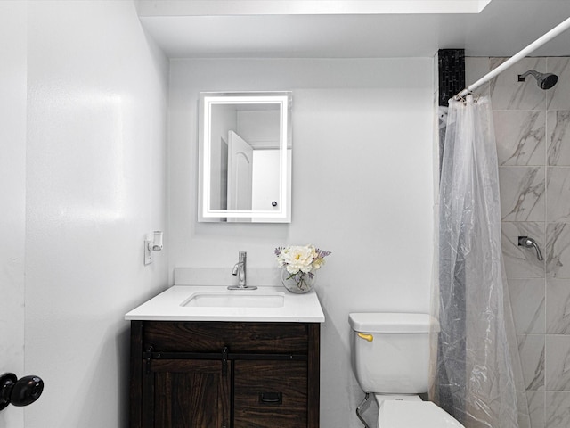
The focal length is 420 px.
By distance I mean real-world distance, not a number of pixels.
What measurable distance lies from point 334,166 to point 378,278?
0.64 metres

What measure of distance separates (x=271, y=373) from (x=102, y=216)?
0.84m

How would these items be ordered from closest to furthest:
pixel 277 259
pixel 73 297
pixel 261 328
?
pixel 73 297 → pixel 261 328 → pixel 277 259

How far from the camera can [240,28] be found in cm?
189

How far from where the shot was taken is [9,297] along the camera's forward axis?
694 mm

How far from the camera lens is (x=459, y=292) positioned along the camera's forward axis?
1846 mm

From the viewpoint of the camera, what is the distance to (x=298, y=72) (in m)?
2.23

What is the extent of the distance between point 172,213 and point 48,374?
121cm

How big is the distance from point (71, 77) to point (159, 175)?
90 centimetres

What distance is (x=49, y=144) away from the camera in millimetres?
1120

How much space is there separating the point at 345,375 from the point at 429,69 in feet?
5.50

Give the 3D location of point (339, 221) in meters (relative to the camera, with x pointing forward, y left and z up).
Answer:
(2.22, -0.29, -0.04)

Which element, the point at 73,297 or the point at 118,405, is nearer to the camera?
the point at 73,297

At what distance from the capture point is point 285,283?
6.87 feet

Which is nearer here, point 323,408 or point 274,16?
point 274,16

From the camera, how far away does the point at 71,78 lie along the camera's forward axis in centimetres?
122

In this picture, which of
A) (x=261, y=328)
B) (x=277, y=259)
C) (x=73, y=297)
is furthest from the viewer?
(x=277, y=259)

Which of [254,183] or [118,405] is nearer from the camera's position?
[118,405]

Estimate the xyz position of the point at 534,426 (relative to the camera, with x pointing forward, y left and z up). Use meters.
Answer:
(2.16, -1.29, -1.10)

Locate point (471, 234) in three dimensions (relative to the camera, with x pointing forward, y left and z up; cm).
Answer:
(180, -80, -9)

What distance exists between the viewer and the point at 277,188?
86.8 inches

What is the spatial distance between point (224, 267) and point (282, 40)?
3.89 ft

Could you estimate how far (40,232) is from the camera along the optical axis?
3.57 feet
